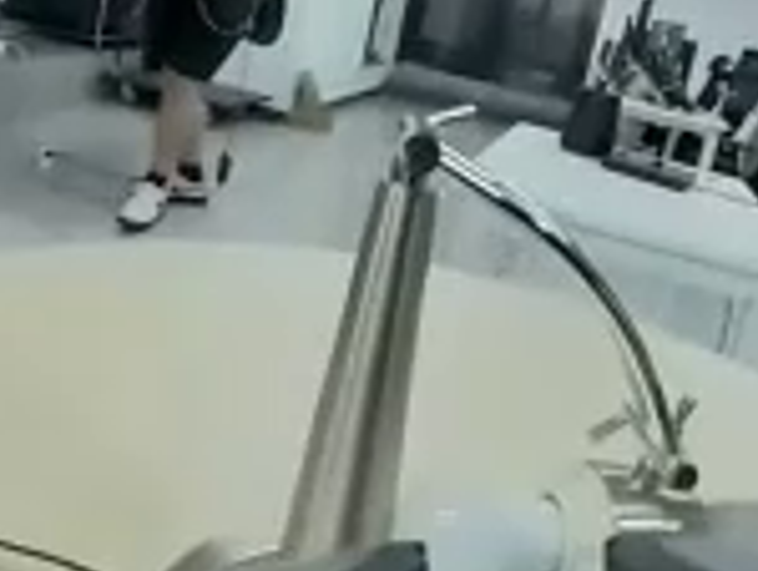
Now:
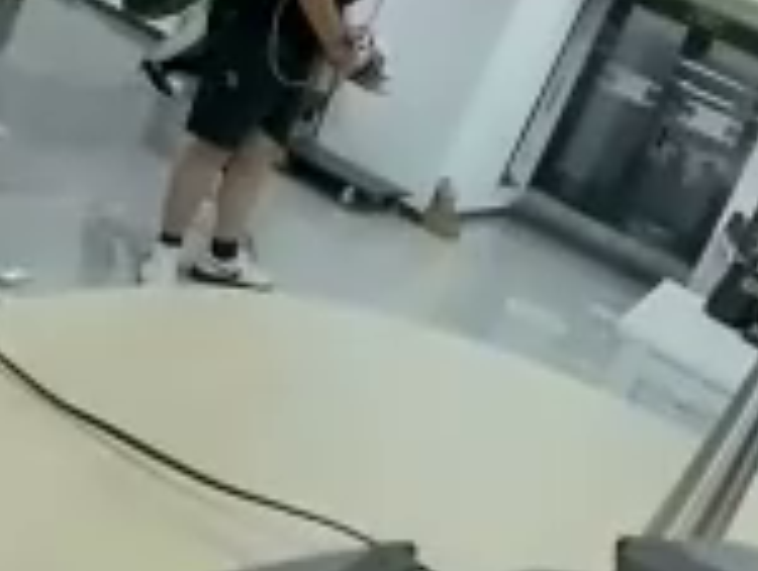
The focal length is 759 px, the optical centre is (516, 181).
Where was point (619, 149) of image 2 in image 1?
[479, 2]
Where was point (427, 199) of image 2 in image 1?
[289, 98]
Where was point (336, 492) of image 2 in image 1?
[17, 478]
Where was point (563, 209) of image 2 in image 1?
[437, 75]
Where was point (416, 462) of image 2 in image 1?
[140, 411]
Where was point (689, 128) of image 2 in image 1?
out of view
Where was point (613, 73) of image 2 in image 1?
out of view
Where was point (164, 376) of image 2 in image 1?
out of view
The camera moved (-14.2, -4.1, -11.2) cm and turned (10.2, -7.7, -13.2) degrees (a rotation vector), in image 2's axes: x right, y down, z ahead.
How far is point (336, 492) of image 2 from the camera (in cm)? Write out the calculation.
Match in image 1: (17, 478)
Lens distortion: too large to triangulate
Depth ≈ 47.8 cm
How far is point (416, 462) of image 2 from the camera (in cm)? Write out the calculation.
Match in image 1: (140, 411)
Lens distortion: too large to triangulate
Depth ≈ 57.0 cm
